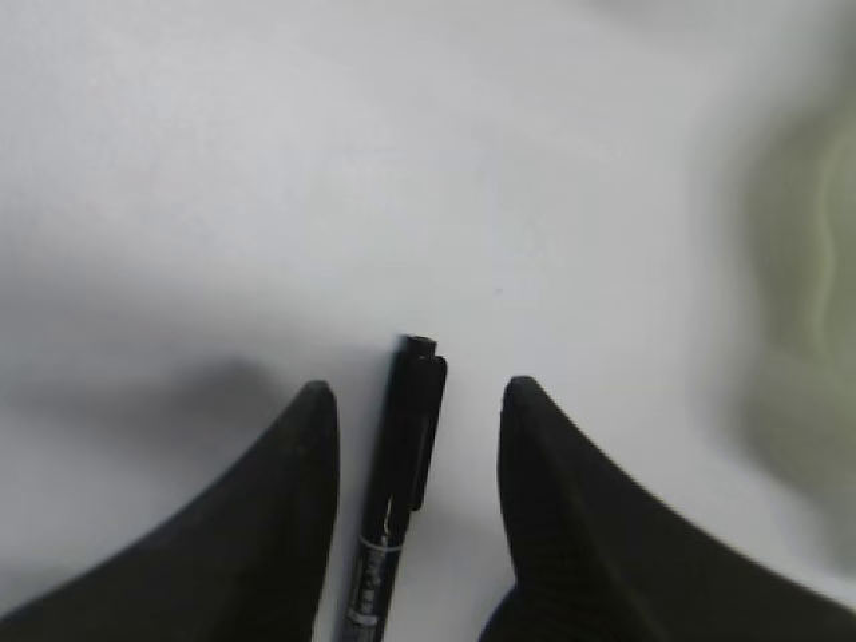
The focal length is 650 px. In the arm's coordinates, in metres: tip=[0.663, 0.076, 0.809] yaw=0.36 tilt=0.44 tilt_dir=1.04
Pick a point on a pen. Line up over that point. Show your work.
Pen: pixel (399, 483)
Where the gripper would land: (365, 379)
Offset right in the picture ≈ 0.005 m
Offset up in the picture ≈ -0.023 m
Picture right, in the arm's axes = (cos(yaw), sin(yaw)) = (cos(0.36), sin(0.36)) = (0.936, 0.352)
Picture up, in the arm's axes = (-sin(yaw), cos(yaw)) = (-0.352, 0.936)
Move = offset right · picture right + offset up · picture up = 0.005 · (0.936, 0.352) + (-0.023) · (-0.352, 0.936) = (0.013, -0.020) m
New position = tip + move = (0.663, 0.076) + (0.013, -0.020) = (0.676, 0.056) m
Length of the move = √(0.013² + (-0.020)²) = 0.024 m
Lined up before the move (within 0.02 m)? 0.024 ≥ 0.02, so no
